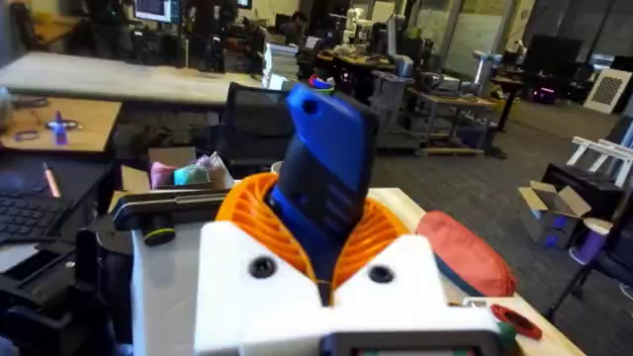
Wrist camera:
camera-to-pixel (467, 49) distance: 5.1m
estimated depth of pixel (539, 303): 2.1m
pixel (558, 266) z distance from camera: 2.6m
